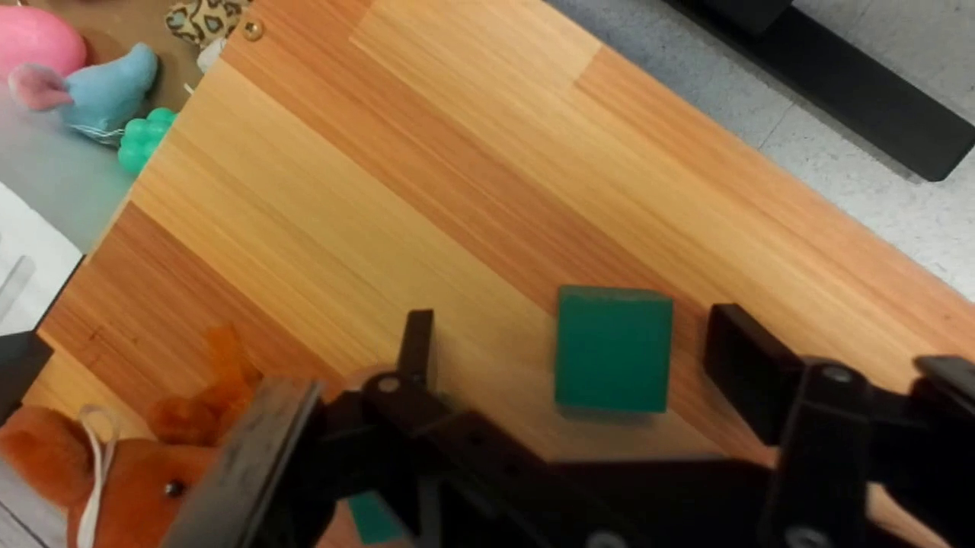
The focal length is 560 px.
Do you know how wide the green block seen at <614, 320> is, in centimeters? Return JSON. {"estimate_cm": 3.3}
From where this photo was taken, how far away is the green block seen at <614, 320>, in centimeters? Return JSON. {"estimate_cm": 16.5}
